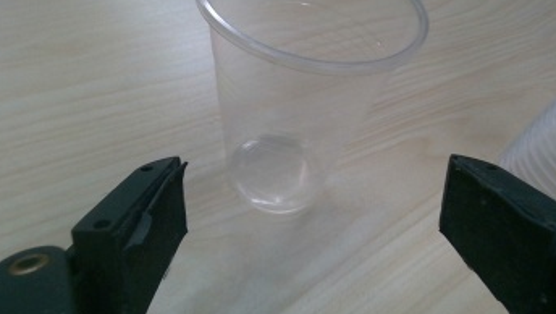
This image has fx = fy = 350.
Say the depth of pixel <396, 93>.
9.1 inches.

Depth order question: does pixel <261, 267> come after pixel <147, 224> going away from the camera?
Yes.

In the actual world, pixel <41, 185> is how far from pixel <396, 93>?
8.2 inches.

